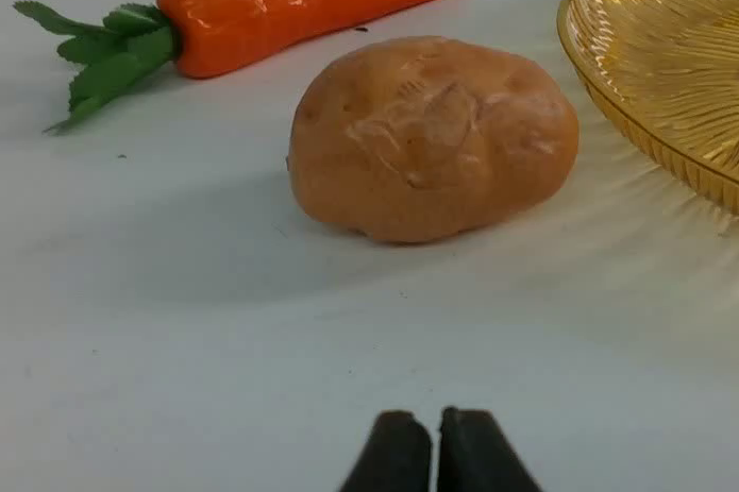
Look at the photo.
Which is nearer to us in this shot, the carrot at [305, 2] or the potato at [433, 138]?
I'd say the potato.

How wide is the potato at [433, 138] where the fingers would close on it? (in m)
About 0.091 metres, judging by the image.

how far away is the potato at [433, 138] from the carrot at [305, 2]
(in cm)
About 15.0 centimetres.

